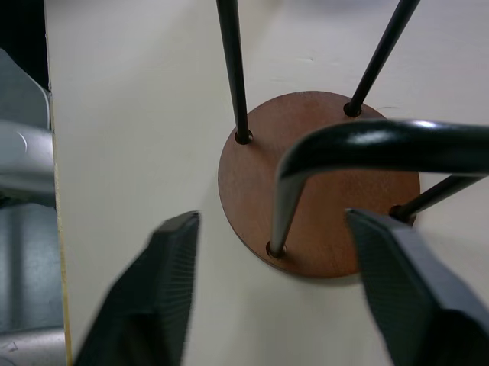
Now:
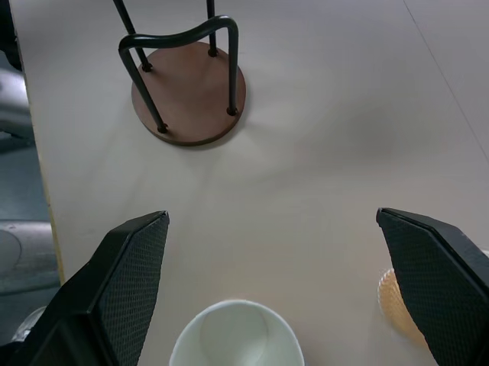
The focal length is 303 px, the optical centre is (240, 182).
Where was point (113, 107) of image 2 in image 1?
[189, 203]
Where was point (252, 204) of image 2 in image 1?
out of view
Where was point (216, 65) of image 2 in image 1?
hidden
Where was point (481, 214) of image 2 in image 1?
out of view
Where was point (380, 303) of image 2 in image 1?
out of view
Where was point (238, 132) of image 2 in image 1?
hidden
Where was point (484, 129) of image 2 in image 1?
out of view
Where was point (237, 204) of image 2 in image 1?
out of view
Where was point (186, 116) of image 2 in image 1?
[312, 223]
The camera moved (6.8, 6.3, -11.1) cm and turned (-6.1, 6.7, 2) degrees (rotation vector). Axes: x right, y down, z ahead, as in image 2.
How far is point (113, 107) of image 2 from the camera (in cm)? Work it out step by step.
Same point in image 1: (189, 203)
Lens distortion: small
Without the rotation = (189, 203) rotated by (6.1, -6.7, -2) degrees = (152, 173)
Disparity in y = 173 - 107 = 66 px
Pixels from centre = 173 - 182 = -9 px
Depth = (focal length * move down - pixels from centre * move ahead) / disparity = (303 * 6.3 - (-9) * (-11.1)) / 66 = (1908.9 - 99.9) / 66 = 1809 / 66 = 27.4 cm
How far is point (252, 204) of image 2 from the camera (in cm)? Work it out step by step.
Same point in image 1: out of view, so can't triangulate
Depth by eye ~ 26.0 cm
